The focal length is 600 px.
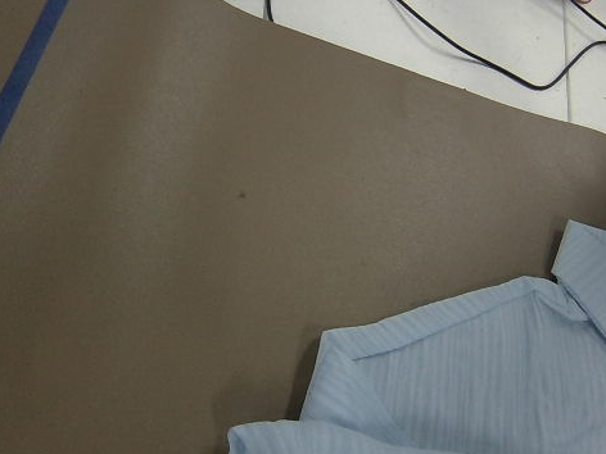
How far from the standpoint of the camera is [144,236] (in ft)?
0.907

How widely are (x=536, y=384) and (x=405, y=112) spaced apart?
0.542 feet

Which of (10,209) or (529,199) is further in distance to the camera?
(529,199)

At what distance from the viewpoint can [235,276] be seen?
0.283 m

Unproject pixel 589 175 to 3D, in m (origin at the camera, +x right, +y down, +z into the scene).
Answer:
(0.180, -0.033, 0.377)

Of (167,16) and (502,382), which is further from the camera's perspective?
(167,16)

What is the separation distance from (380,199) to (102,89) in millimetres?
156

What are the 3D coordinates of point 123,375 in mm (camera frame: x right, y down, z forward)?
(-75, 62, 251)

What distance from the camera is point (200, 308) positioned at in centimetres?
27.2

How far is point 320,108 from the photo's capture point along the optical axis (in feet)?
1.102

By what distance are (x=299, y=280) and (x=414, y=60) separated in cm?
30.1

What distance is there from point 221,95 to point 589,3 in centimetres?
48.9

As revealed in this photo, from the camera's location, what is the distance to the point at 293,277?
29.2 centimetres

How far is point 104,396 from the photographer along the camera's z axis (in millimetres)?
246

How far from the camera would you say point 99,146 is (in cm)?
28.7

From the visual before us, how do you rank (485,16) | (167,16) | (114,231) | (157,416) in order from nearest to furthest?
(157,416) → (114,231) → (167,16) → (485,16)

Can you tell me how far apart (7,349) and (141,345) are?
0.053 m

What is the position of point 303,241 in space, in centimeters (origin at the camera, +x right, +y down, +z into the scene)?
(0.0, 0.7, 30.1)

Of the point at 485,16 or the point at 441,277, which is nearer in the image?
the point at 441,277

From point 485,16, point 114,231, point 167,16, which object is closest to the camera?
point 114,231

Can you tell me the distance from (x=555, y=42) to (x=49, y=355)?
0.540m

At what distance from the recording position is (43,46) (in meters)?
0.298

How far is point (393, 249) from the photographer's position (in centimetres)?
31.5
